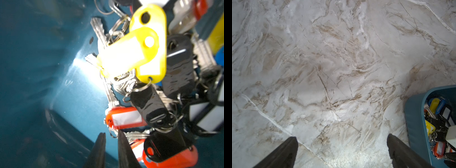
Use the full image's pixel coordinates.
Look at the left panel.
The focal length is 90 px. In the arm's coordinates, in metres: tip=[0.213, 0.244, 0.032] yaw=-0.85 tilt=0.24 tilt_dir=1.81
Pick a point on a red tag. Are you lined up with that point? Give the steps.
Red tag: pixel (125, 117)
Going straight down, the gripper lands at: (114, 129)
Offset right in the image ~ 0.011 m
Offset up in the image ~ 0.016 m
Image right, in the arm's axes = (cos(yaw), sin(yaw)) = (cos(-0.85), sin(-0.85)) = (0.660, -0.751)
Image up, in the arm's axes = (-sin(yaw), cos(yaw)) = (0.751, 0.660)
Move = offset right * image right + offset up * image up = 0.011 * (0.660, -0.751) + 0.016 * (0.751, 0.660) = (0.019, 0.002) m
Goal = tip + move = (0.213, 0.244) + (0.019, 0.002) = (0.232, 0.246) m
Distance to move = sqrt(0.019**2 + 0.002**2) = 0.019 m
Lined up (within 0.02 m)? 0.019 < 0.02, so yes
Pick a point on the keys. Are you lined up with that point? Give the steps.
Keys: pixel (123, 85)
Going straight down, the gripper lands at: (114, 129)
Offset right in the image ~ 0.008 m
Offset up in the image ~ 0.048 m
Image right, in the arm's axes = (cos(yaw), sin(yaw)) = (cos(-0.85), sin(-0.85)) = (0.660, -0.751)
Image up, in the arm's axes = (-sin(yaw), cos(yaw)) = (0.751, 0.660)
Move = offset right * image right + offset up * image up = 0.008 * (0.660, -0.751) + 0.048 * (0.751, 0.660) = (0.041, 0.026) m
Goal = tip + move = (0.213, 0.244) + (0.041, 0.026) = (0.254, 0.270) m
Distance to move = sqrt(0.041**2 + 0.026**2) = 0.049 m
Lined up (within 0.02 m)? 0.049 >= 0.02, so no
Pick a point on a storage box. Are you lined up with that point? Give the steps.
Storage box: pixel (23, 58)
Going straight down, the gripper lands at: (114, 129)
Offset right in the image ~ -0.047 m
Offset up in the image ~ 0.074 m
Image right, in the arm's axes = (cos(yaw), sin(yaw)) = (cos(-0.85), sin(-0.85)) = (0.660, -0.751)
Image up, in the arm's axes = (-sin(yaw), cos(yaw)) = (0.751, 0.660)
Move = offset right * image right + offset up * image up = -0.047 * (0.660, -0.751) + 0.074 * (0.751, 0.660) = (0.025, 0.084) m
Goal = tip + move = (0.213, 0.244) + (0.025, 0.084) = (0.238, 0.328) m
Distance to move = sqrt(0.025**2 + 0.084**2) = 0.088 m
Lined up (within 0.02 m)? 0.088 >= 0.02, so no
